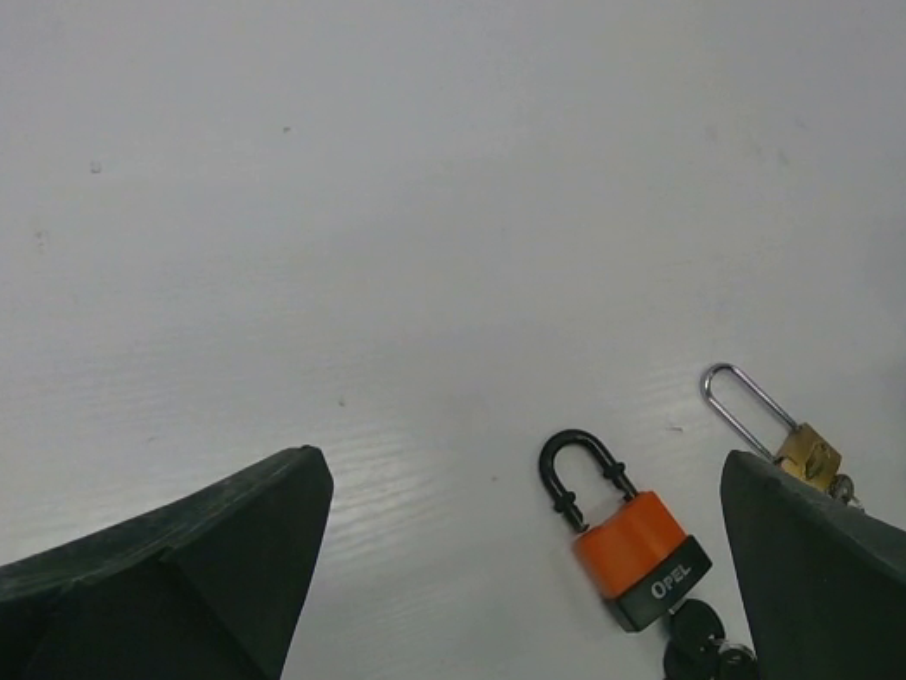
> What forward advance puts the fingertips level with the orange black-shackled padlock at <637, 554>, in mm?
About 40 mm.
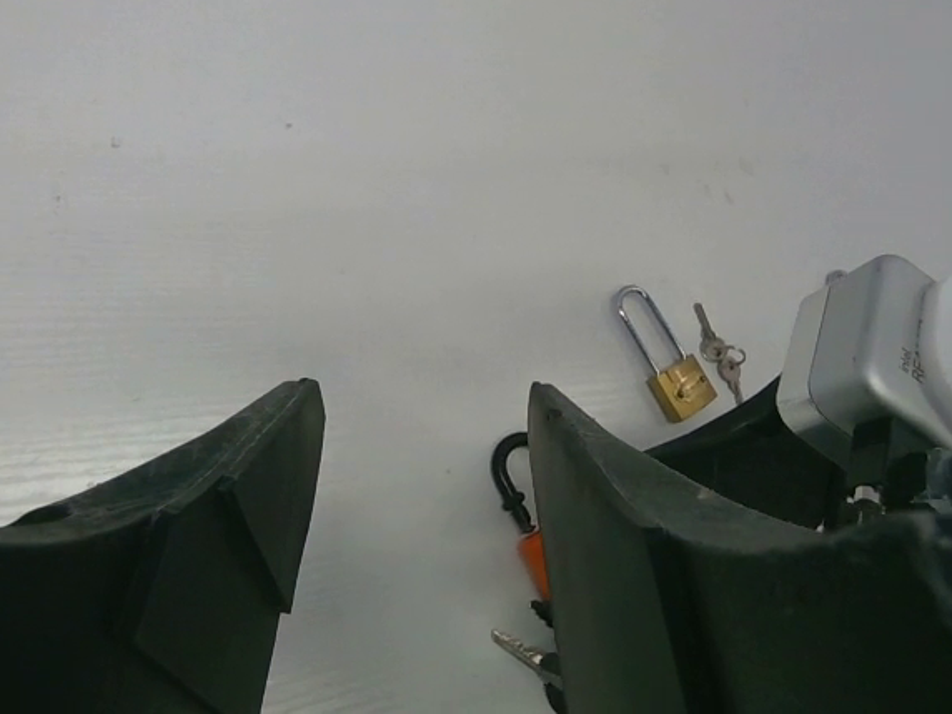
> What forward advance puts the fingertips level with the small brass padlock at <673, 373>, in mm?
About 107 mm.
